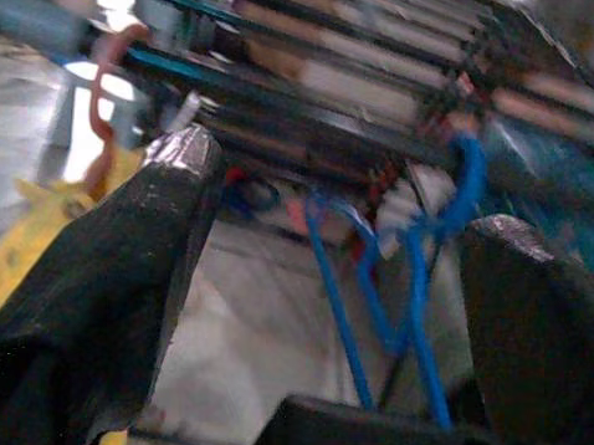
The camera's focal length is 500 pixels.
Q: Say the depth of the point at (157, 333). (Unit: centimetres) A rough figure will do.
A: 7cm.
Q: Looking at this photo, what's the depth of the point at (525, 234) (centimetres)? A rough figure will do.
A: 9cm.
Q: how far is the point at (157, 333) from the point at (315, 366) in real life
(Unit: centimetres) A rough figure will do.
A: 85cm.
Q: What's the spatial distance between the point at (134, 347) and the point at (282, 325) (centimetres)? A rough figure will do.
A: 86cm.
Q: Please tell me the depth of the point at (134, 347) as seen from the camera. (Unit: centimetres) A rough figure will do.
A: 7cm.
